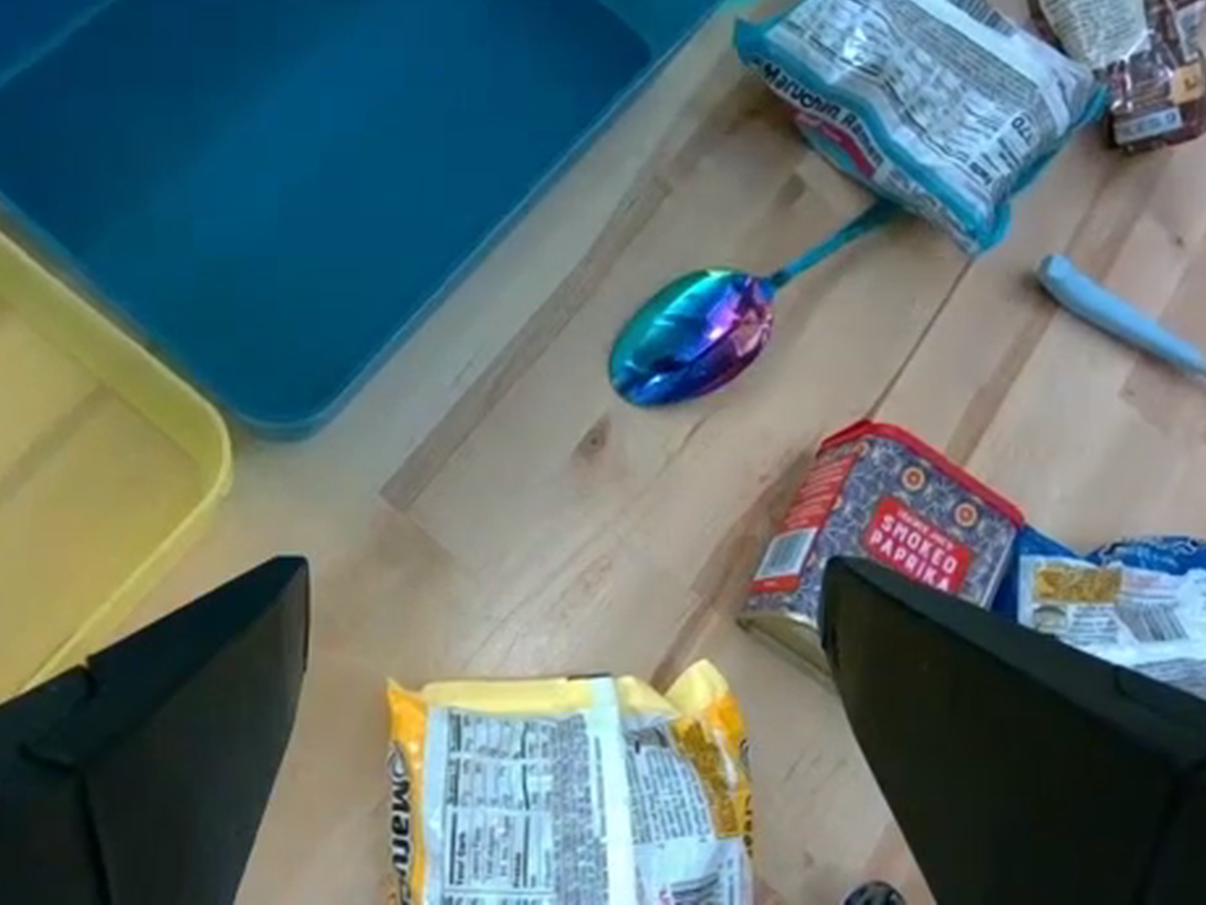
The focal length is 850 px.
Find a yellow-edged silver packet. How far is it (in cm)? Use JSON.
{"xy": [566, 759], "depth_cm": 25.4}
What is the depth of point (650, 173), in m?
0.346
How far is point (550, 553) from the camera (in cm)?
30.1
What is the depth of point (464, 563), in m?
0.294
